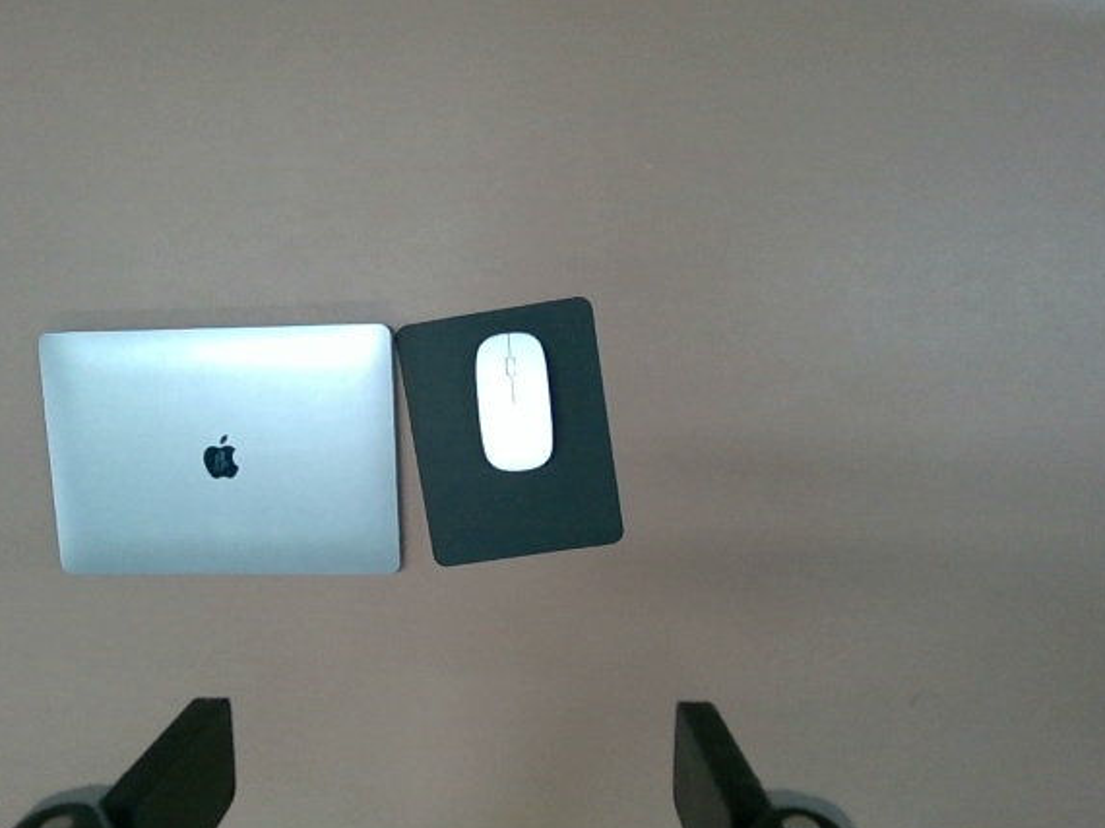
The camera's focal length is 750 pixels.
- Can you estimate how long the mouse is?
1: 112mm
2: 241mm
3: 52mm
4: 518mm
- 1
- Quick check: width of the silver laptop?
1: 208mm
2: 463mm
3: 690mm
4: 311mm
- 1
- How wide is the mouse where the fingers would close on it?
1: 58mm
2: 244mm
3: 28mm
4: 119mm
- 1
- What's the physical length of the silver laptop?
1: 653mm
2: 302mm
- 2
